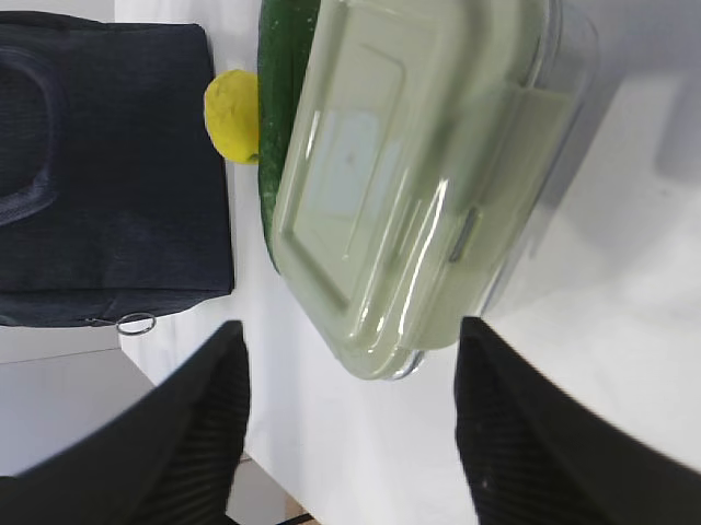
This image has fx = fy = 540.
1. How far should the fingers shift up or down, in the wrist frame, to be in line with the lemon at x=232, y=117 (m)? Digits only. Use signs: + is up.
0.007
2. The lemon at x=232, y=117, left or right of the fingertips, and how much (m)? Digits only. Positive means right.
-0.065
3. Tell me whether the jaws would still fall short of the lemon at x=232, y=117 once pushed 0.1 m along their axis.
Yes.
